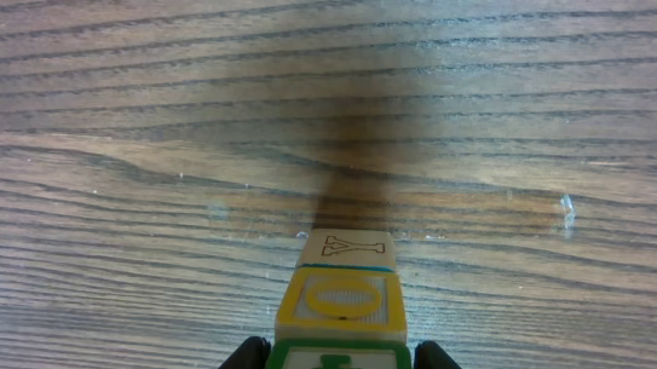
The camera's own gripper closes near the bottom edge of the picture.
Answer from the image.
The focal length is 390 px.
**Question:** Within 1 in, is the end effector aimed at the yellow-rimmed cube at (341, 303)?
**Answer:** yes

